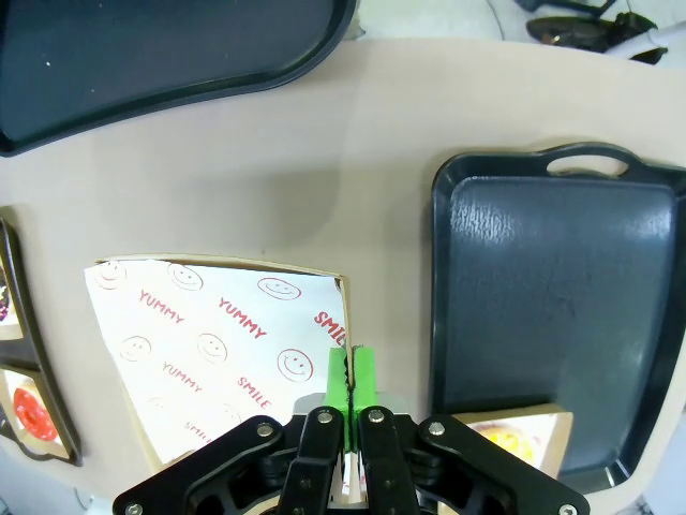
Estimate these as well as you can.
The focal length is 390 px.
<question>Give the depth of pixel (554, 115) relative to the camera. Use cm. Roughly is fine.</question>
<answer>28 centimetres</answer>
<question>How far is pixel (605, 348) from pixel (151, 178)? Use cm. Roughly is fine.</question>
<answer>48 centimetres</answer>
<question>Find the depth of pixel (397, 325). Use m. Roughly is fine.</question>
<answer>0.35 metres</answer>
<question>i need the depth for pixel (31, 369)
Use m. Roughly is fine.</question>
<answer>0.41 metres</answer>
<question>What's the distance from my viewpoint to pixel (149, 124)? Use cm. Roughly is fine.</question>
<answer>32 centimetres</answer>
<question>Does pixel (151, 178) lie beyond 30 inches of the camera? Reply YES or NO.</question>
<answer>NO</answer>
